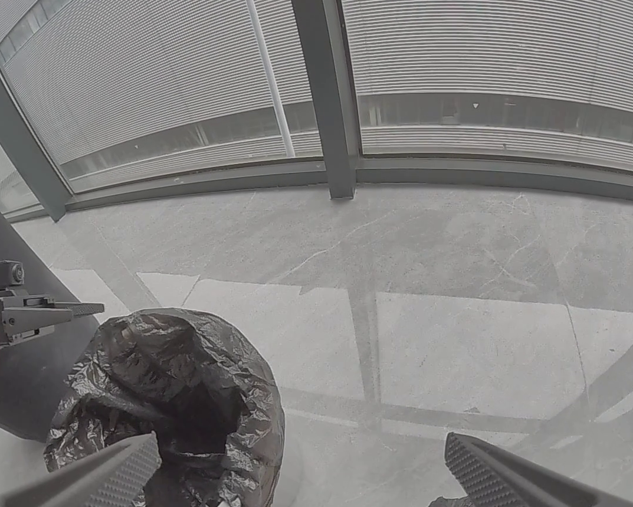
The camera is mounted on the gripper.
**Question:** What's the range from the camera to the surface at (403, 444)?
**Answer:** ~37.3cm.

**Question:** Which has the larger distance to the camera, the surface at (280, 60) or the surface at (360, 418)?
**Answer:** The surface at (280, 60).

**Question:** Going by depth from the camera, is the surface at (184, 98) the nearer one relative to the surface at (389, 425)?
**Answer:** No.

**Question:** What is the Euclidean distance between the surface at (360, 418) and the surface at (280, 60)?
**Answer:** ~87.1cm.

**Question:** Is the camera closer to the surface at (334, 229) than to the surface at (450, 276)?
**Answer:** No.

